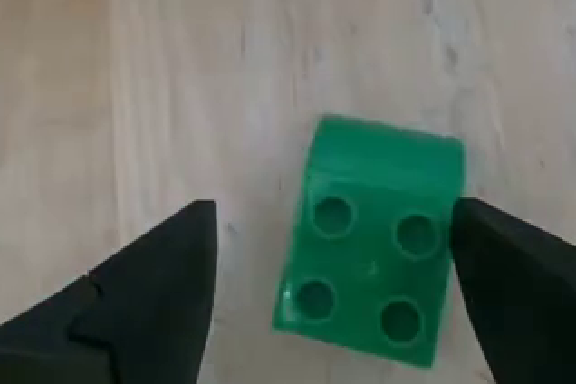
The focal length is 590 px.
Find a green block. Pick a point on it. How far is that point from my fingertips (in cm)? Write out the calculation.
Where the fingertips would meet: pixel (330, 218), depth ~ 11.0 cm
Green block: pixel (366, 267), depth ~ 11.6 cm
Forward = object depth - fingertip depth = 11.6 - 11.0 = 0.6 cm
Right of the fingertips ~ 0.8 cm
Down from the fingertips ~ 1.1 cm
Straight-line distance = sqrt(forward**2 + right**2 + down**2) = sqrt(0.6**2 + 0.8**2 + 1.1**2) = 1.5 cm
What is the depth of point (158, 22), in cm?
15.2
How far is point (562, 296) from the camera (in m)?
0.071
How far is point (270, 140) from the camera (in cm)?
14.2
